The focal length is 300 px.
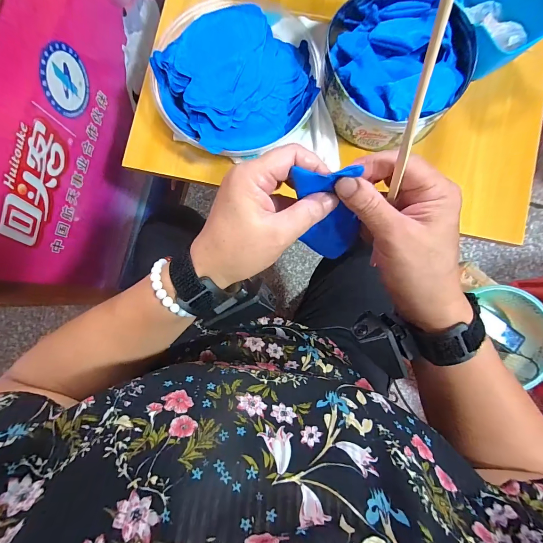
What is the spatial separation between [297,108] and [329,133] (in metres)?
0.06

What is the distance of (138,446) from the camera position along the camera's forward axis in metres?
0.17

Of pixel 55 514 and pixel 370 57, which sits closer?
pixel 55 514

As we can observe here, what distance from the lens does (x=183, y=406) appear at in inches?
7.71

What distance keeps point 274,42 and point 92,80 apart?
29.8 cm

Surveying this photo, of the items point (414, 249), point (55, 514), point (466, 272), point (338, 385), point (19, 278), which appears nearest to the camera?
point (55, 514)

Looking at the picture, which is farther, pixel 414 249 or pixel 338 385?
pixel 338 385

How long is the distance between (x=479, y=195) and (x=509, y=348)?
487mm

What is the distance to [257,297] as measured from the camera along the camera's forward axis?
10.16 inches

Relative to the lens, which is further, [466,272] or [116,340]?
[466,272]

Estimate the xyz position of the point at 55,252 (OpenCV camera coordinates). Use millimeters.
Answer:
(-350, -31, 474)

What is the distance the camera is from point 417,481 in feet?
0.60

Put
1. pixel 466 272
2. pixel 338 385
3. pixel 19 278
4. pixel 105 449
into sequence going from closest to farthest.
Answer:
pixel 105 449 → pixel 338 385 → pixel 19 278 → pixel 466 272

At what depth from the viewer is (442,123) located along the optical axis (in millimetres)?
451

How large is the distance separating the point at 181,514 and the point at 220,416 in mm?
56

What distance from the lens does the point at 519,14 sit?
42.3 cm

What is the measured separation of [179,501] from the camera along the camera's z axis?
0.15m

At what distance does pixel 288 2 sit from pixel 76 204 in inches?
18.31

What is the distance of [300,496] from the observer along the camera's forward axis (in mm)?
173

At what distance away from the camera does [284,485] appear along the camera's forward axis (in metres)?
0.17

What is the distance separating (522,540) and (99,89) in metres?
0.71

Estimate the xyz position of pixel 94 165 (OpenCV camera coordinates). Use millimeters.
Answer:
(-311, -185, 518)

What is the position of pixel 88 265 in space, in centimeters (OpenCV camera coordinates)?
(-35.4, -1.1, 56.5)
